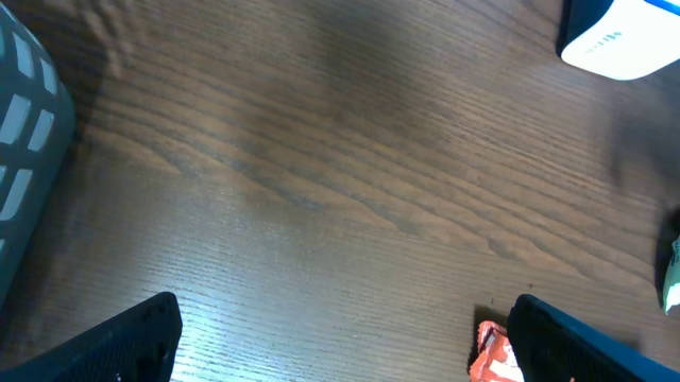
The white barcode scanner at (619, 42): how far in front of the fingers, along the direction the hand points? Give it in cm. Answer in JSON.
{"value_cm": 23.2}
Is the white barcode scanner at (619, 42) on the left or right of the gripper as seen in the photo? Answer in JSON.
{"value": "right"}
